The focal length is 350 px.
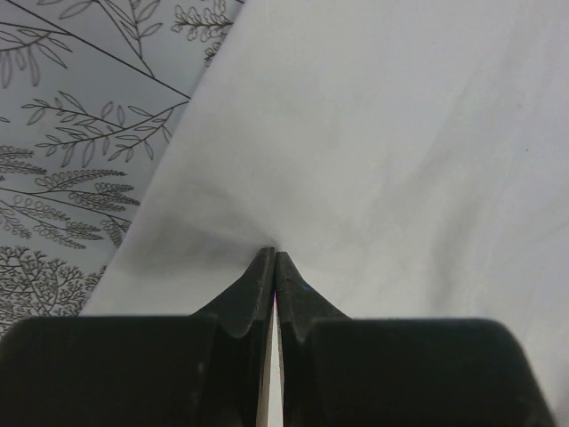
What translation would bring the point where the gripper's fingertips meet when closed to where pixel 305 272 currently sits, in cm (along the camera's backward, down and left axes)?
(-1.4, 0.8, -1.4)

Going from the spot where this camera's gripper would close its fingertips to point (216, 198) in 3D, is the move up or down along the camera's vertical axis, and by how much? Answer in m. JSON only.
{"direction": "up", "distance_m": 0.025}

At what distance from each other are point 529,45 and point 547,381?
0.270m

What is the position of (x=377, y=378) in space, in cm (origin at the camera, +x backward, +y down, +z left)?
(-3.1, 1.4, -0.9)

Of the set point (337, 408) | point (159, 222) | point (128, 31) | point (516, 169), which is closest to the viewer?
point (337, 408)

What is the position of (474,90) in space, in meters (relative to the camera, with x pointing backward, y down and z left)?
(-0.137, -0.050, -0.078)

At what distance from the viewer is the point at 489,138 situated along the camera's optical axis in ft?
0.490

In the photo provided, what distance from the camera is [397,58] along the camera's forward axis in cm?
12.4

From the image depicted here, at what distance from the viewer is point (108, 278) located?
0.142 m

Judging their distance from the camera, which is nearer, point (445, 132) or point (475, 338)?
point (475, 338)

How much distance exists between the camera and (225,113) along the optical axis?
4.72 inches

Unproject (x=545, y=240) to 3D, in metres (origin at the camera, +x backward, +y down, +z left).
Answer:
(-0.191, 0.013, -0.149)

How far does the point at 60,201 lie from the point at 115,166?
0.024m

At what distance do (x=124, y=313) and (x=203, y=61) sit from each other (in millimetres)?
110

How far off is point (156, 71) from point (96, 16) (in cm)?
2.1

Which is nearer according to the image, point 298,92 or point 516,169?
point 298,92

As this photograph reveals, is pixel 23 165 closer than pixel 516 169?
Yes

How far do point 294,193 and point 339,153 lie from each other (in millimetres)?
24

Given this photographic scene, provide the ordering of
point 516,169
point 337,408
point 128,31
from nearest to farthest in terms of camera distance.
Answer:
1. point 337,408
2. point 128,31
3. point 516,169

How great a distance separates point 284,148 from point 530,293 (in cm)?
18.8

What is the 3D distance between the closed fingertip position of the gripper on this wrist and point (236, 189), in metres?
0.035

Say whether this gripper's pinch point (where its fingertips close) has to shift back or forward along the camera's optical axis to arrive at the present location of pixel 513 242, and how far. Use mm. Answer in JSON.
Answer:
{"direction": "forward", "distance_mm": 37}

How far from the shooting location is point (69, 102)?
0.108 metres

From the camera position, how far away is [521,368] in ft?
0.103

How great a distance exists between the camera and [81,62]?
0.103 metres

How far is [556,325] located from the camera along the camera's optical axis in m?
0.238

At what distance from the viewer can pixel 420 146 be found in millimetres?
144
